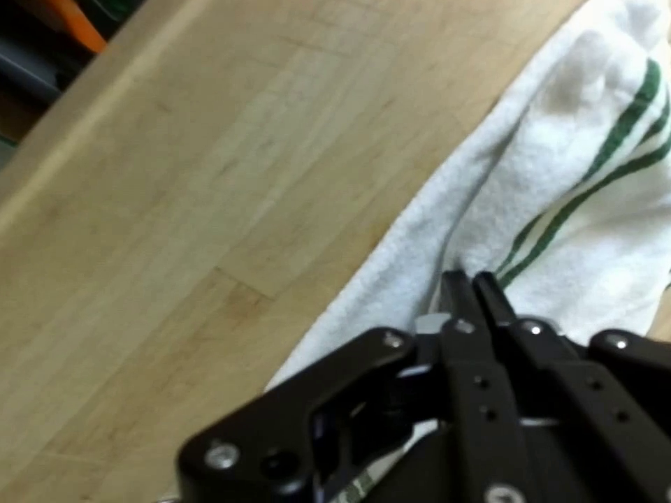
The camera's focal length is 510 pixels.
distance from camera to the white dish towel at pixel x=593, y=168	15.0 cm.
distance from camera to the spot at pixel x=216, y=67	11.1 cm.
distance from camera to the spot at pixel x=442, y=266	16.6 cm.
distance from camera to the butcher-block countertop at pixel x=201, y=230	13.1 cm.
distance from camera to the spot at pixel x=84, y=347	13.6 cm.
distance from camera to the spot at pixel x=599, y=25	14.4 cm.
